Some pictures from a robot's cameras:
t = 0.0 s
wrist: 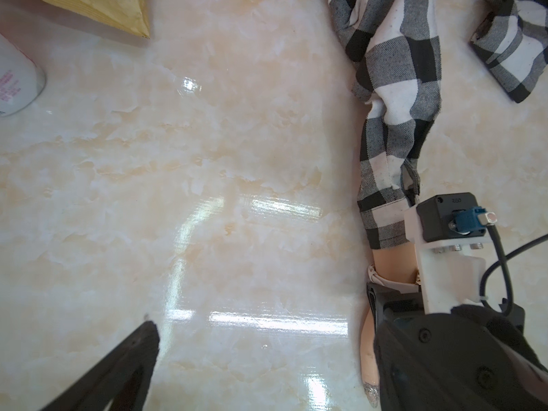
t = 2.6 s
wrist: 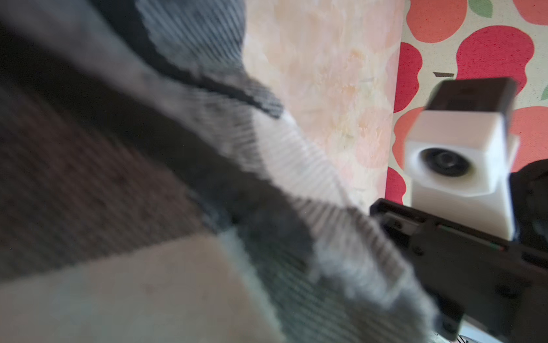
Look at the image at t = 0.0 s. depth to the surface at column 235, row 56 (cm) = 25.1
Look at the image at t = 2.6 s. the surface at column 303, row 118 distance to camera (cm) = 23.8
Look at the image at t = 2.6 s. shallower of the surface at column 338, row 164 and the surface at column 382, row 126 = surface at column 338, row 164
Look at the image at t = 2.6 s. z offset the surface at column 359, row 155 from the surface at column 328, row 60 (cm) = 14.2
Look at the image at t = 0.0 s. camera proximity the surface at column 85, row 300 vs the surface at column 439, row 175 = surface at column 85, row 300
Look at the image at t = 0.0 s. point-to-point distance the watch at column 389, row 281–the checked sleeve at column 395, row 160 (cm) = 11.4
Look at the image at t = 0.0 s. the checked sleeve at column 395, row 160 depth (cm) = 22.8
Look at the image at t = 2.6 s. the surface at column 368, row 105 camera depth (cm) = 40.1
